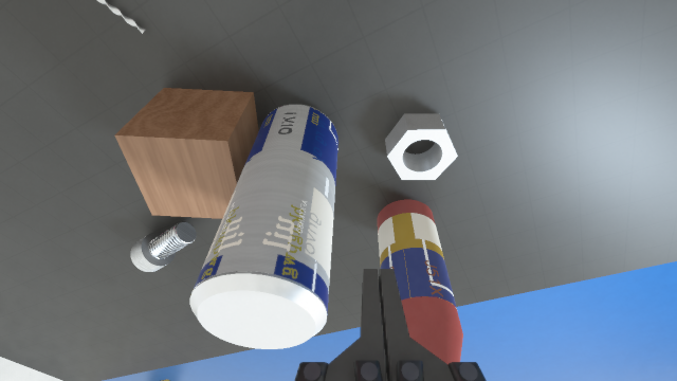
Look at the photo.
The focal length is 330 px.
Looking at this photo, what's the depth of the bottle at (420,276)? -> Measured from the camera, the bottle at (420,276) is 8.2in away.
Looking at this photo, what's the depth of the spot at pixel (275,62)? -> Measured from the camera, the spot at pixel (275,62) is 7.7in away.
Looking at this photo, what's the depth of the cube at (189,149)? -> Measured from the camera, the cube at (189,149) is 6.7in away.
Looking at this photo, what's the depth of the spot at pixel (506,346)? -> Measured from the camera, the spot at pixel (506,346) is 73.4in away.
Looking at this photo, what's the depth of the bolt at (161,247)? -> Measured from the camera, the bolt at (161,247) is 10.8in away.
Looking at this photo, what's the depth of the nut at (425,160)? -> Measured from the camera, the nut at (425,160) is 8.9in away.
how far is it the cube at (189,149) to the nut at (425,160) -> The straight-line distance between the cube at (189,149) and the nut at (425,160) is 5.8in.
